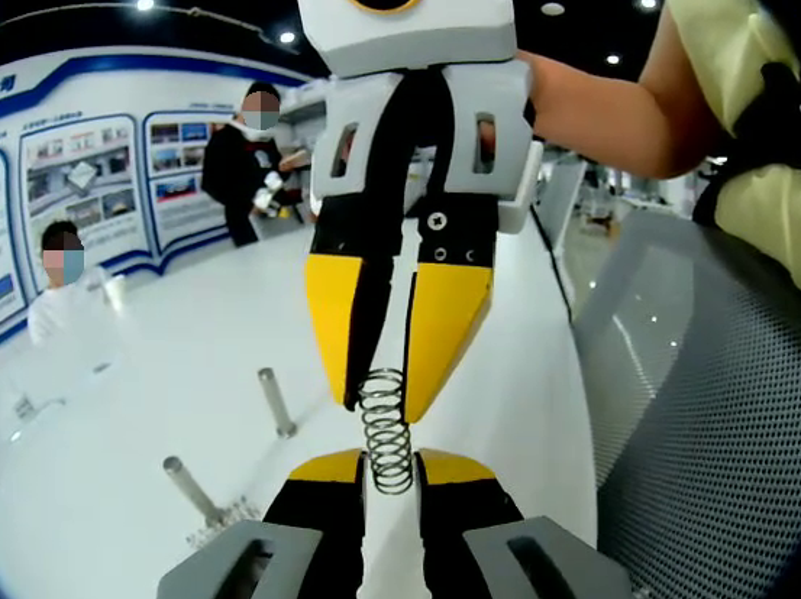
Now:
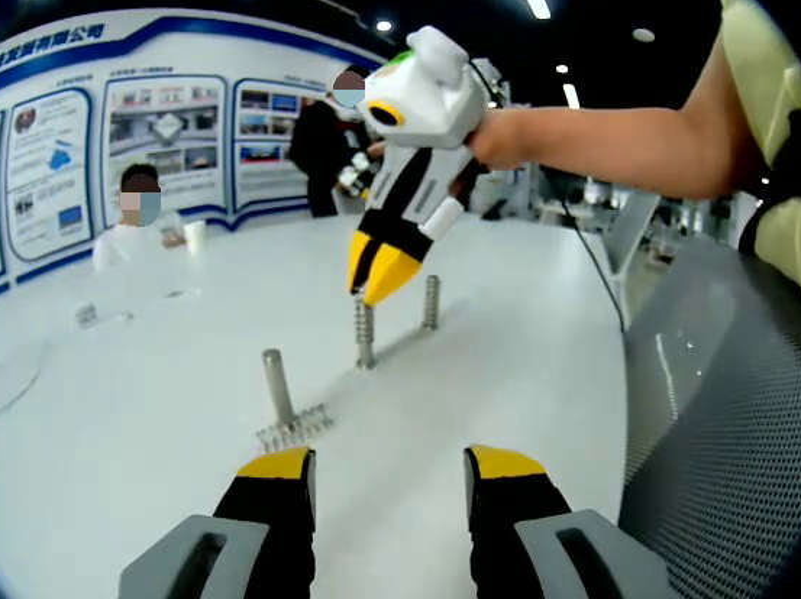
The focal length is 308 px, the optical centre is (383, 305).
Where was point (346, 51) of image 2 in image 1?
[251, 68]
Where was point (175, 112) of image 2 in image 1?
[88, 159]
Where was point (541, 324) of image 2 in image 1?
[479, 335]
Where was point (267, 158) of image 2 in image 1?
[183, 192]
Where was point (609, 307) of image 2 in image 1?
[551, 295]
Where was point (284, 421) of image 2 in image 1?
[214, 519]
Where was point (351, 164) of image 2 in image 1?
[264, 185]
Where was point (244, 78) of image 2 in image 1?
[151, 113]
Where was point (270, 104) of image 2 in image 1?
[180, 136]
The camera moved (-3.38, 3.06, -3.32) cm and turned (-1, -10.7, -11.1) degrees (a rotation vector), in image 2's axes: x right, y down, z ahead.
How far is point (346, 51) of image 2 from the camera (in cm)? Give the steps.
In image 1: (251, 68)
Lens distortion: too large to triangulate
Estimated depth ≈ 234.0 cm
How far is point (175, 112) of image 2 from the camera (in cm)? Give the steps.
In image 1: (88, 159)
Lens distortion: too large to triangulate
Estimated depth ≈ 143.2 cm
